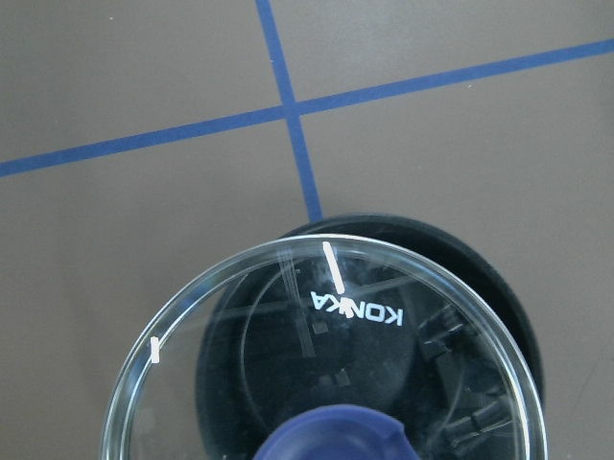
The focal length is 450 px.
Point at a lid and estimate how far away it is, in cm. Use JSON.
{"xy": [301, 325], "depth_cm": 22.9}
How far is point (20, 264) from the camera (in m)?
0.305
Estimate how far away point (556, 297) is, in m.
0.315
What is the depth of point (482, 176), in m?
0.322
